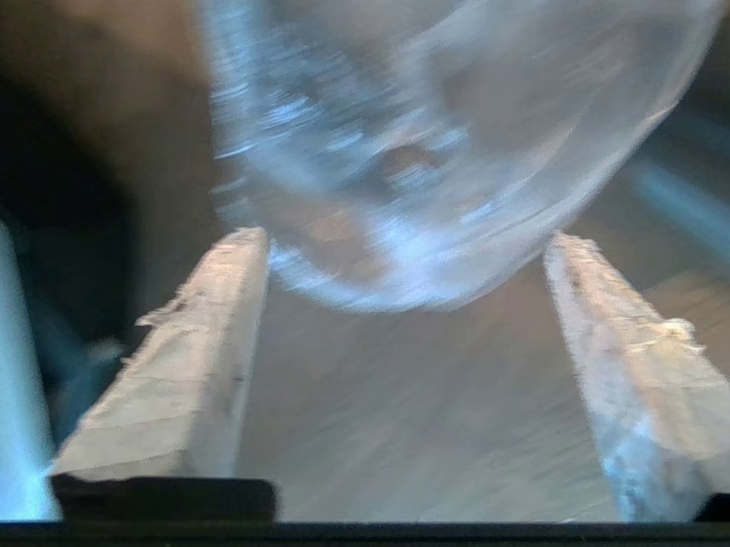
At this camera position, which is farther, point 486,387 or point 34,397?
point 486,387

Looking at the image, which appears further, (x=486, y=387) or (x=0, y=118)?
(x=486, y=387)

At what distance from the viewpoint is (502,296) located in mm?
585

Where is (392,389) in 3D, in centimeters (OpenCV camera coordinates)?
(3.8, 16.0, 67.9)

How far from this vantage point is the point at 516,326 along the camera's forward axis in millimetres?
607

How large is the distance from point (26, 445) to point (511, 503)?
0.649 meters

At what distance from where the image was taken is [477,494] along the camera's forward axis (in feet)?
2.457

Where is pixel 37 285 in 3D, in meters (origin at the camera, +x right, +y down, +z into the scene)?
(-0.252, 0.009, 0.378)

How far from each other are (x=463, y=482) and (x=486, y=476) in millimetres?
35

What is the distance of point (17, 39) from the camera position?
0.503 m

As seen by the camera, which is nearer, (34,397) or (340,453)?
(34,397)

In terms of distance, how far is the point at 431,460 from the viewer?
727mm

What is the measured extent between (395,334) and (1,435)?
1.377 ft

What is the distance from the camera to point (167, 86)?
511mm

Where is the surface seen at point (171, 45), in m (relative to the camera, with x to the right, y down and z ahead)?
(-0.194, -0.228, 0.492)

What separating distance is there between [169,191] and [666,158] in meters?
0.514

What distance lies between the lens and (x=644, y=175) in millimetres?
503

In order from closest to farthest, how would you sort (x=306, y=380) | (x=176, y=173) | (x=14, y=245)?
(x=14, y=245)
(x=176, y=173)
(x=306, y=380)

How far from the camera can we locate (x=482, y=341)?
0.623 metres

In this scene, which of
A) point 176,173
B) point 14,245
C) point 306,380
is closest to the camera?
point 14,245

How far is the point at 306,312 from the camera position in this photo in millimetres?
634

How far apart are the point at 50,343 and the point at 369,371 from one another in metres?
0.381

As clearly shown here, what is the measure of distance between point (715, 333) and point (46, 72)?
81.4cm
